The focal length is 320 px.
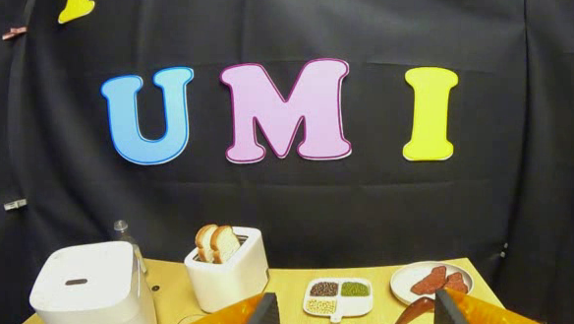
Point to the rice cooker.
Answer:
(93, 296)

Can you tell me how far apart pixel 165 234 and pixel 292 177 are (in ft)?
1.521

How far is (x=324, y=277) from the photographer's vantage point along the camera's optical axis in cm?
78.4

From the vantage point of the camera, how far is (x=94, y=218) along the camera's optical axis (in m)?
0.898

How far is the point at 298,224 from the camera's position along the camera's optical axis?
0.917 metres

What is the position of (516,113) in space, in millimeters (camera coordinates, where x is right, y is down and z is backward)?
(735, -180, -819)

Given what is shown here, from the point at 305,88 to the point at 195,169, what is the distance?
418 millimetres

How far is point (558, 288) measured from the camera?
61.9cm

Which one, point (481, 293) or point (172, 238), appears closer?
point (481, 293)

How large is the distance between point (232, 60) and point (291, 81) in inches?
7.46

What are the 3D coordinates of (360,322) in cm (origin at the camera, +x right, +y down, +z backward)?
(13.7, 38.6, -57.6)

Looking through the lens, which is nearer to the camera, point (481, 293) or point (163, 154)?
point (481, 293)

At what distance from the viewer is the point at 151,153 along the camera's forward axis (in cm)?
90.7

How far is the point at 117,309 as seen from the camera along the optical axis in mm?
425

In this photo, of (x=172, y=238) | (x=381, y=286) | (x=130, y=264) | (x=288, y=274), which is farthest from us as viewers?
(x=172, y=238)

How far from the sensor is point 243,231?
0.767 m

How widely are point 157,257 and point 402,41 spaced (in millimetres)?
1087

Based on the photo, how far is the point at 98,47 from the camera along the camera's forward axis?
0.832 metres
